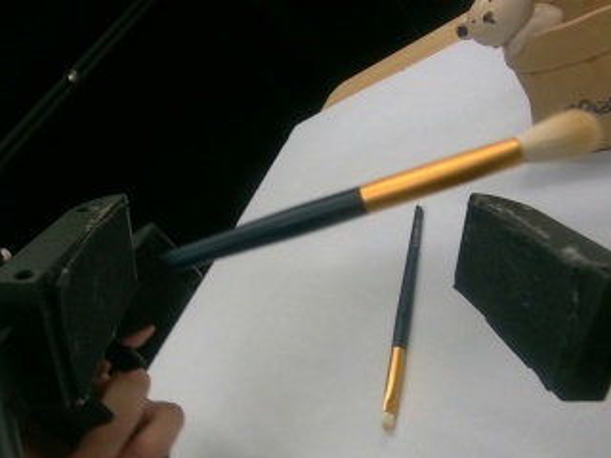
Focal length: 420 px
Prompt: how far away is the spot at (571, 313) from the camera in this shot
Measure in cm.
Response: From the viewpoint of this photo, the spot at (571, 313) is 7.4 centimetres away.

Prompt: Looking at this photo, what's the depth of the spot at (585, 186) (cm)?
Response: The distance from the camera to the spot at (585, 186) is 22.1 centimetres.

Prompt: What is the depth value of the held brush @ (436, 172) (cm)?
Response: Along the camera's viewing axis, the held brush @ (436, 172) is 9.6 centimetres out.

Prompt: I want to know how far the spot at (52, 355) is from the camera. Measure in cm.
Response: From where the picture was taken, the spot at (52, 355) is about 6.2 centimetres away.

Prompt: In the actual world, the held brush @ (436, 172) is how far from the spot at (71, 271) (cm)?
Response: The real-world distance between the held brush @ (436, 172) and the spot at (71, 271) is approximately 7.7 centimetres.

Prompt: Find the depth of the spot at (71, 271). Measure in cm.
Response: The spot at (71, 271) is at a depth of 6.5 centimetres.

